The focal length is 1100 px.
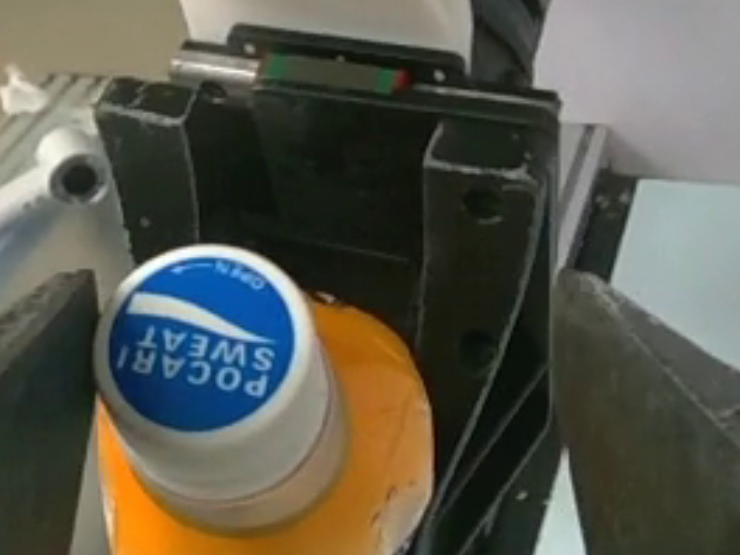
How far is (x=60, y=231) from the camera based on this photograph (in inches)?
36.50

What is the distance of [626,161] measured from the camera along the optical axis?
905mm

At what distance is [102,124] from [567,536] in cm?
47.3

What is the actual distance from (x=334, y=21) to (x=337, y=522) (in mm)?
99

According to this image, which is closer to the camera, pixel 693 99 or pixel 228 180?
pixel 228 180

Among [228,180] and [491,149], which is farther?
[228,180]

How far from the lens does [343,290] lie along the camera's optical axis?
261 mm

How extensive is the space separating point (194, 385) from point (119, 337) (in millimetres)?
12

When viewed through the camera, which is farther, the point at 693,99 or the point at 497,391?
the point at 693,99

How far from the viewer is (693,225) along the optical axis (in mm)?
786

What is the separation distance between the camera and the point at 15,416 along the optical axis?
10.7 cm

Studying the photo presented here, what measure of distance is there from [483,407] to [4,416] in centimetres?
16.7

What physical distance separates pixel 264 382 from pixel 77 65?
3.701 feet

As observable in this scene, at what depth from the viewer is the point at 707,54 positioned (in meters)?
0.806

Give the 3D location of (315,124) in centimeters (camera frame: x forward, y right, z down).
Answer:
(22.4, -1.1, -3.2)

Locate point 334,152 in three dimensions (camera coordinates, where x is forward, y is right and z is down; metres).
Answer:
(0.229, -0.007, -0.026)

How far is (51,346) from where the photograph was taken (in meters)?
0.120

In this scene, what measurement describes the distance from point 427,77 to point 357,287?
0.059m

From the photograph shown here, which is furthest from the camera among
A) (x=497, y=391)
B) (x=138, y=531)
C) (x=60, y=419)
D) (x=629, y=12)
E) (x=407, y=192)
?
(x=629, y=12)

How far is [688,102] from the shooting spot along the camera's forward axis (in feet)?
2.765

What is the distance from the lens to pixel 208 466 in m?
0.150

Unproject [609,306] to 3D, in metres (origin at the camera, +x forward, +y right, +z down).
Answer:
(0.125, 0.027, 0.003)

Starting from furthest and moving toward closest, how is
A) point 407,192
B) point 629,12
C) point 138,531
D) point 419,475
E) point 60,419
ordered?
1. point 629,12
2. point 407,192
3. point 419,475
4. point 138,531
5. point 60,419
